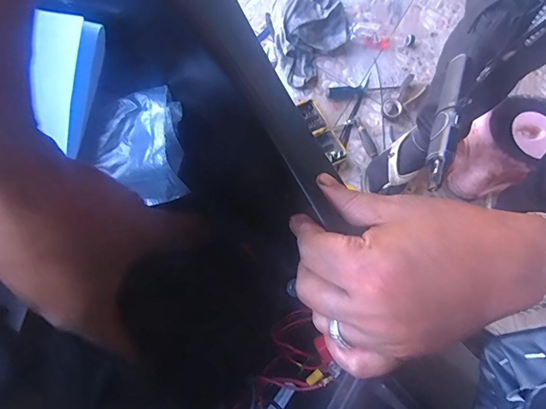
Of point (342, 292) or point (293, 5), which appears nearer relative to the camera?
point (342, 292)

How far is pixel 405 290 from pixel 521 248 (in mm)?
60

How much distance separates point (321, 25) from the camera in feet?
3.562

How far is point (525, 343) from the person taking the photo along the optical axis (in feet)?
0.646

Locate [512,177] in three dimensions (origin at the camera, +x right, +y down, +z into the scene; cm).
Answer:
(56.4, -6.4, 91.3)

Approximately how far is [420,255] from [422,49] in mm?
1132

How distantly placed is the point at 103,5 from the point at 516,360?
0.317m

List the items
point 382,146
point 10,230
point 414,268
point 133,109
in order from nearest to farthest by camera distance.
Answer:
point 10,230 < point 414,268 < point 133,109 < point 382,146

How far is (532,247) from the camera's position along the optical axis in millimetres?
186

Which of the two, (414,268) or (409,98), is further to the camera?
(409,98)

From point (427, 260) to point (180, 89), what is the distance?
21.0cm

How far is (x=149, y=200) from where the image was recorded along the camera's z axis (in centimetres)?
27.5

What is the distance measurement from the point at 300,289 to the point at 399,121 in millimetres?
934

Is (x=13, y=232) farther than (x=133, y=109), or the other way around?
(x=133, y=109)

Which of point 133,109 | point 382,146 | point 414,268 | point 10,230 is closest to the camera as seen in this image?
point 10,230

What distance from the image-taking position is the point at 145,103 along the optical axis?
0.268 meters

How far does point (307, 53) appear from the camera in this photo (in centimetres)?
107.2

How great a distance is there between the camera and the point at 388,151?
39.26 inches

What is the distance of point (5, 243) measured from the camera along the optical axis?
149 millimetres

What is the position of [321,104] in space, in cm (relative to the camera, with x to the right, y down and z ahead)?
(13.1, -27.2, 104.8)

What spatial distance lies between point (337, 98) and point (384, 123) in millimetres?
143

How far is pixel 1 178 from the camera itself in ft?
0.461

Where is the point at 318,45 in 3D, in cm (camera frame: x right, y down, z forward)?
(12.7, -44.3, 108.1)
